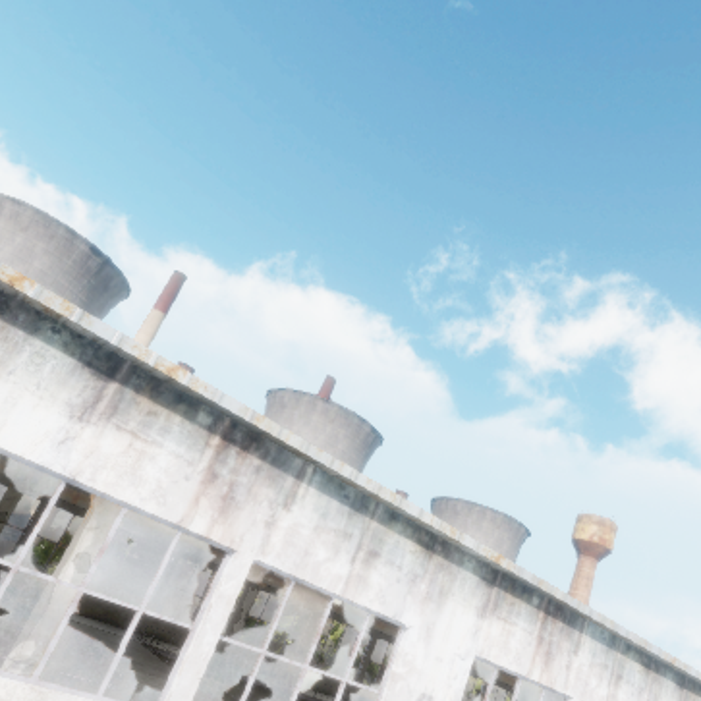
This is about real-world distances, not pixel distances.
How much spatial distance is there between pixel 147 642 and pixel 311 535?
1776cm

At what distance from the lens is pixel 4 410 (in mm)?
8532

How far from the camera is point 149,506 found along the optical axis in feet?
30.6

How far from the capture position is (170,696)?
9.01 meters

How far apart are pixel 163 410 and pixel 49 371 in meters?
1.63

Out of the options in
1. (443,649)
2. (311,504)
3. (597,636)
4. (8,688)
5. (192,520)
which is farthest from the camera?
(597,636)

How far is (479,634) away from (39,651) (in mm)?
8478

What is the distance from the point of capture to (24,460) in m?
8.68

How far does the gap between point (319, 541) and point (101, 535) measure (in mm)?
4153

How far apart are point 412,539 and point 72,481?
20.7 feet

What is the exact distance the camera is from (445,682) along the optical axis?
11.9 metres

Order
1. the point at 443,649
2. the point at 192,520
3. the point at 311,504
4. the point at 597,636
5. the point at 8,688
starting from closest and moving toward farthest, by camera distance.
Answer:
the point at 8,688
the point at 192,520
the point at 311,504
the point at 443,649
the point at 597,636

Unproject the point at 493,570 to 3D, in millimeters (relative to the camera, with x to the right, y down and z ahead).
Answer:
(3201, 4960, 13069)

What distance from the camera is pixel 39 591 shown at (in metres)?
24.2

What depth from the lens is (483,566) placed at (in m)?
12.9

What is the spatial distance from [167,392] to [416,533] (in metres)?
5.61

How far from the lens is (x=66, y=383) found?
9.01 meters

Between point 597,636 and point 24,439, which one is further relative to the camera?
point 597,636

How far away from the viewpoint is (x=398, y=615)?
11.5m

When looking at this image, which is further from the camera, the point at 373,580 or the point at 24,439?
the point at 373,580

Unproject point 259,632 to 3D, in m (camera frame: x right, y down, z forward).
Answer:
(-5.42, 17.33, 36.26)

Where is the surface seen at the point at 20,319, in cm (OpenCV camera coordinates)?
(-445, -33, 883)

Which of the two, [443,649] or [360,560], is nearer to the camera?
[360,560]
